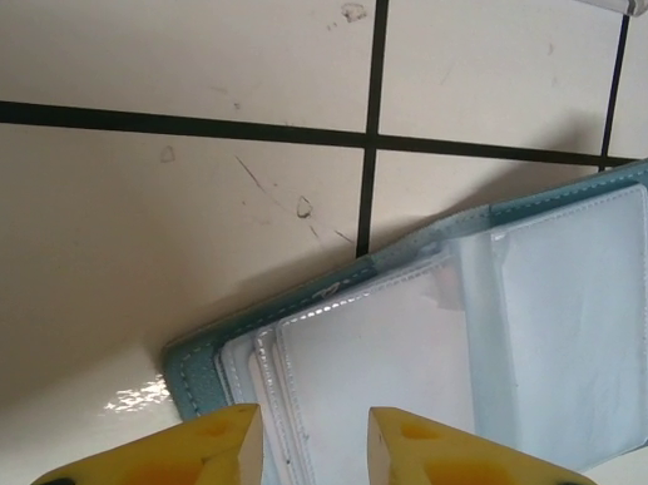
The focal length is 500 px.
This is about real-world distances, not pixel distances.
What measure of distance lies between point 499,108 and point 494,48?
0.056ft

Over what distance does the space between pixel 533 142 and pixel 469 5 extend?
0.05 metres

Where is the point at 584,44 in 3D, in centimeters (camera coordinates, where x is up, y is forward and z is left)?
(6.4, 16.2, -8.4)

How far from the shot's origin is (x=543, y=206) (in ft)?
0.47

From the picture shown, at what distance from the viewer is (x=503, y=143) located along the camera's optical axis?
15.2 cm

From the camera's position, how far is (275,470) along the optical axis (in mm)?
128

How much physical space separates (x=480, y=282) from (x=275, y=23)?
0.298 ft

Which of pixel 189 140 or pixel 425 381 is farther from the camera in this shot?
pixel 425 381

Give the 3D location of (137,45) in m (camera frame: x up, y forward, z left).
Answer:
(0.039, 0.097, 0.037)

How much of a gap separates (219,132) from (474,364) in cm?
10.3

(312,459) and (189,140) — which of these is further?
(312,459)

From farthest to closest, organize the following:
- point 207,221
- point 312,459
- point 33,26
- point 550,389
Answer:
point 550,389
point 312,459
point 207,221
point 33,26

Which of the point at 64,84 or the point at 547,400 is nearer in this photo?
the point at 64,84

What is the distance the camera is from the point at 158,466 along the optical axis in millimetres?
69

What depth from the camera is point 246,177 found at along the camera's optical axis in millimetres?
114

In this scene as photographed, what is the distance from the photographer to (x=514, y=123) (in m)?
0.15

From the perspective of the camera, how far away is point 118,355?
106 millimetres

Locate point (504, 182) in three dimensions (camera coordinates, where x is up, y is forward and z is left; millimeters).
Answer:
(19, 155, -56)

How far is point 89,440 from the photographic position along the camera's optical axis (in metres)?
0.11

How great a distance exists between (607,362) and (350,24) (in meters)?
0.14

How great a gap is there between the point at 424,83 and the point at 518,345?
0.268 feet

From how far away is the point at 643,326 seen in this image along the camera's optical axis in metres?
0.17

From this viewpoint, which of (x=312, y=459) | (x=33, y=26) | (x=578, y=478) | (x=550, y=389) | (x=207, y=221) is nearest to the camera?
(x=578, y=478)
